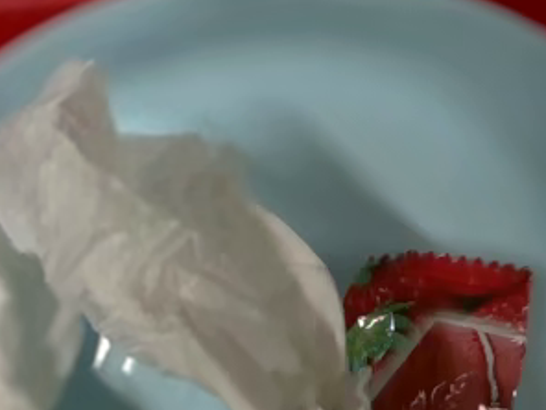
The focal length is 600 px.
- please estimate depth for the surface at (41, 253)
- 117mm
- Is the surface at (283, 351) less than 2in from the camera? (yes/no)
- No
